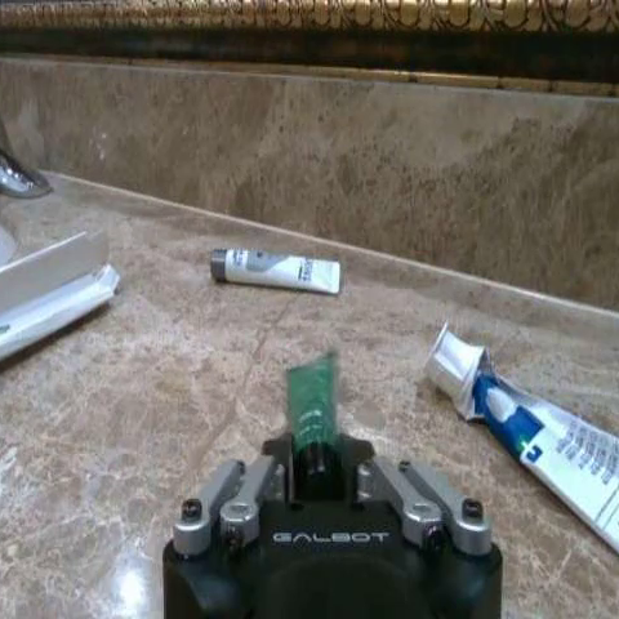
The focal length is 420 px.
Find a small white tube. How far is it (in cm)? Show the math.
Location: (258, 267)
Endpoints: (210, 262), (340, 277)
Size in the image = sqrt((340 - 210)**2 + (277 - 262)**2) = 131 px
Physical size ~ 11.6 cm
Depth = focal length * physical size / size in the image = 420 * 11.6 / 131 = 37.2 cm
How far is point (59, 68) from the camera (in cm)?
56.8
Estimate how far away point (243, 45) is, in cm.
42.3
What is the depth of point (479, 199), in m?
0.357
